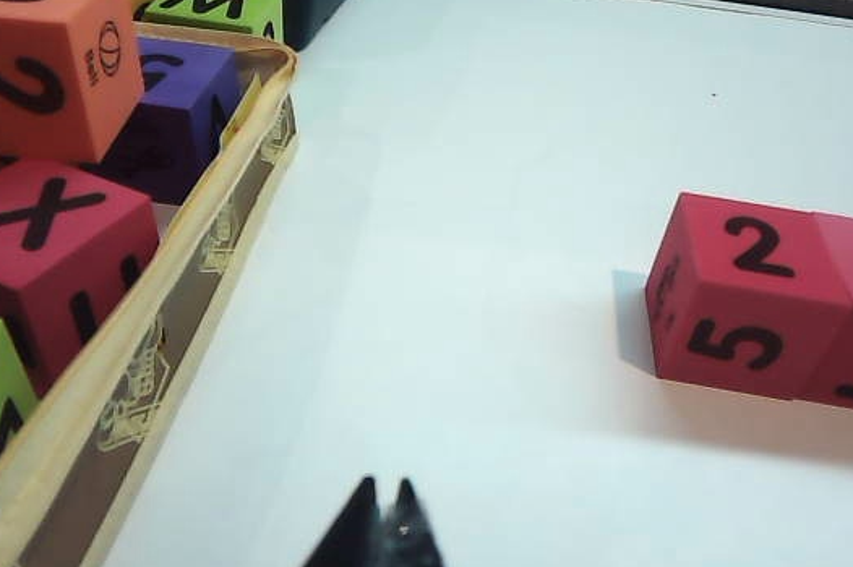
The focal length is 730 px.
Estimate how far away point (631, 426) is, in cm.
25.4
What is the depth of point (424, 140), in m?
0.384
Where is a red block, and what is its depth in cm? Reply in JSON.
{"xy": [746, 298], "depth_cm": 24.5}
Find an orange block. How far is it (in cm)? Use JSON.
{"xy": [33, 55], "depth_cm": 22.5}
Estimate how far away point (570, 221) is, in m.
0.343
